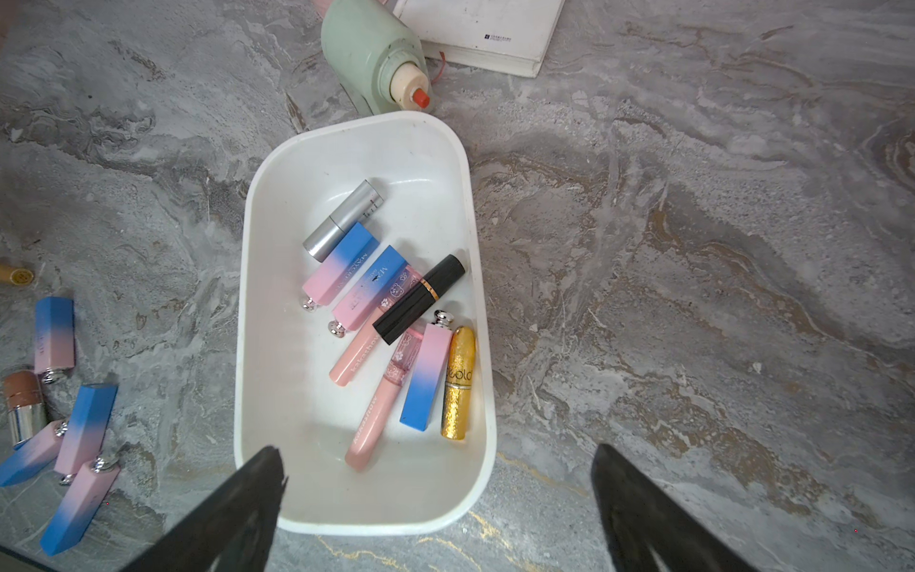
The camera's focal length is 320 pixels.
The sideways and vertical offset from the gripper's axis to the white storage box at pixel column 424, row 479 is 13 mm to the left and 128 mm down.
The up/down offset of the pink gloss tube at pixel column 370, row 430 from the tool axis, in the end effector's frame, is 113 mm down.
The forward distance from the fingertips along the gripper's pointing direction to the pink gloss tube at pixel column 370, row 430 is 107 mm.
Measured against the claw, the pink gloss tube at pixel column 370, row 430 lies left.
